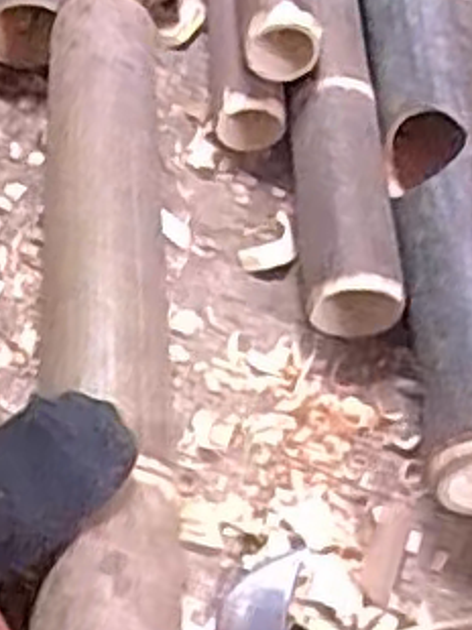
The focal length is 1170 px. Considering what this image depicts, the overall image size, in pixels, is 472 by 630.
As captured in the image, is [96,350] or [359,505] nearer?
[96,350]

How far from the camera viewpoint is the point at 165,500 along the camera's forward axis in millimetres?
619

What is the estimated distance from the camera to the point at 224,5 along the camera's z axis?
93.6cm

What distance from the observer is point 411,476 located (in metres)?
0.738

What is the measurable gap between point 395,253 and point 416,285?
2.4 centimetres

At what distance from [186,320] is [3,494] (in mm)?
225

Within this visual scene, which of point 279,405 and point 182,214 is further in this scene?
point 182,214

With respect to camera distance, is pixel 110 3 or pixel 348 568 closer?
pixel 348 568

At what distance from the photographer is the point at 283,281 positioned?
2.625 feet

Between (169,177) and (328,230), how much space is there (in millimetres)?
145

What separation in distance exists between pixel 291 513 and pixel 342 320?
0.445 ft

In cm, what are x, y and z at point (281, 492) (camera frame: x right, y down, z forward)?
(2.7, 10.6, 71.7)

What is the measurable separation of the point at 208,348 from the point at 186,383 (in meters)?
0.031

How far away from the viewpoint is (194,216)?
0.832 m

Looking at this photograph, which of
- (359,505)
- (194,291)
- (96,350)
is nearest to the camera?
(96,350)

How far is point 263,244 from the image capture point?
817mm

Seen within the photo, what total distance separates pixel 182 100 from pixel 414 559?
381 millimetres

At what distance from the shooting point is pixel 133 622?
56.9cm

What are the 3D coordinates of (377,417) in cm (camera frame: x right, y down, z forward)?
(8.8, 6.4, 75.2)

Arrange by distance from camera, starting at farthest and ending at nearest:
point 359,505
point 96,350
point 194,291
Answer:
point 194,291 > point 359,505 > point 96,350

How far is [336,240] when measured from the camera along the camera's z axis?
745mm

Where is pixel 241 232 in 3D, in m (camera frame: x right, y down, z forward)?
(0.003, -0.058, 0.826)

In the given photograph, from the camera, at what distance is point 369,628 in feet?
2.222
